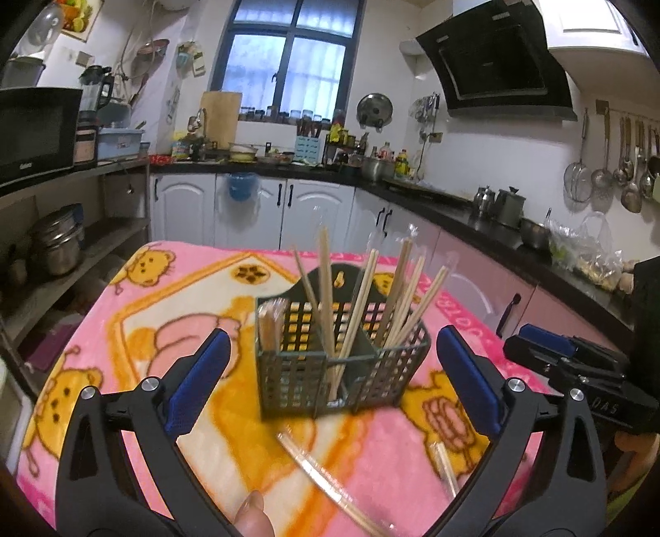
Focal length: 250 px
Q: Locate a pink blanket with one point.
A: (x=173, y=289)
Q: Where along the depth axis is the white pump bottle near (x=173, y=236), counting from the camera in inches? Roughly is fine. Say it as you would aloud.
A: not in frame
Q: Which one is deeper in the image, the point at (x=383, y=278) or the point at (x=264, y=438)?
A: the point at (x=383, y=278)
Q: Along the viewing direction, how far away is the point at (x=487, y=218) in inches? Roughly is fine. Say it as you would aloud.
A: thirty-six inches
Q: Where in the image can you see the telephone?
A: telephone not found
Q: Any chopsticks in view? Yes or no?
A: yes
